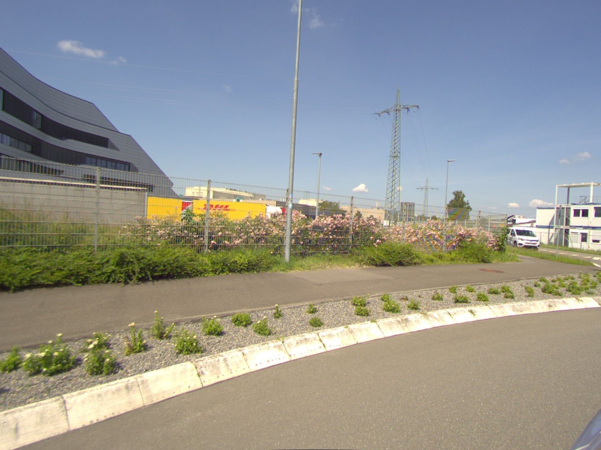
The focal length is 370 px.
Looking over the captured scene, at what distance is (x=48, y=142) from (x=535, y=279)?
249 ft

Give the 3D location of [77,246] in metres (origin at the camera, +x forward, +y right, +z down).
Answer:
(6.95, -4.04, 0.38)

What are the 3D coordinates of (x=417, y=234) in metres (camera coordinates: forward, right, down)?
(15.56, 4.96, 0.38)

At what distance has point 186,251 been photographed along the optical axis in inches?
306

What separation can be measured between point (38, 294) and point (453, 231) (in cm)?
1381

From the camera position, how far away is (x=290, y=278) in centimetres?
801

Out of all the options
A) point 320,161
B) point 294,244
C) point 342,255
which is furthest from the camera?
point 320,161

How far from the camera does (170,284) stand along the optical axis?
6814 millimetres

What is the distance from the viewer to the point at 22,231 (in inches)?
267

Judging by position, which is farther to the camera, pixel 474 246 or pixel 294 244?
pixel 474 246

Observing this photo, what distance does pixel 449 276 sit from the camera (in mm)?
9372

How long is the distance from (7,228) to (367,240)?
8.87m

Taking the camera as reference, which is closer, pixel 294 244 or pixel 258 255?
pixel 258 255

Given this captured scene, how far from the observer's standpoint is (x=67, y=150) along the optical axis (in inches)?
2826

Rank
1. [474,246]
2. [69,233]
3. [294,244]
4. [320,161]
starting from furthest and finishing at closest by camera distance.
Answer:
[320,161]
[474,246]
[294,244]
[69,233]

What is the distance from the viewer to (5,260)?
6121 mm

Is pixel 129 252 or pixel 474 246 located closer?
pixel 129 252

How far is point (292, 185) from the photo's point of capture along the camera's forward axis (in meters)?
9.26

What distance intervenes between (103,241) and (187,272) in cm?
168

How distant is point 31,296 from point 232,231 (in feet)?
15.1

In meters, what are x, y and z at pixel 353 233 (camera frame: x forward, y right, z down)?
(11.30, 1.61, 0.24)

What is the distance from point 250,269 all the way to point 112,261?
2.83 meters

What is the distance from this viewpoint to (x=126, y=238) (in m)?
8.05
